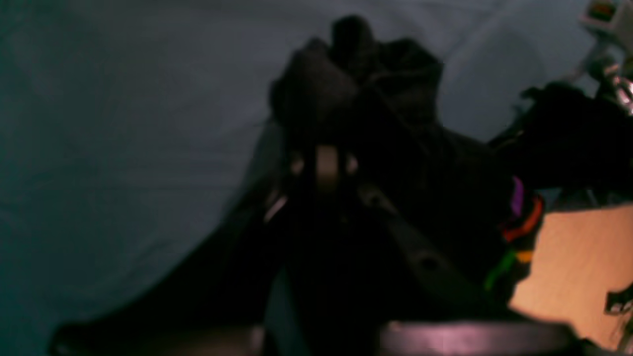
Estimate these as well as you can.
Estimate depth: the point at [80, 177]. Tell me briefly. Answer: 15.7 cm from the camera.
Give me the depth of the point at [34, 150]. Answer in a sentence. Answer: It's about 15.4 cm away.
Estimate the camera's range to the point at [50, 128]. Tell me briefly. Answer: 15.7 cm from the camera.
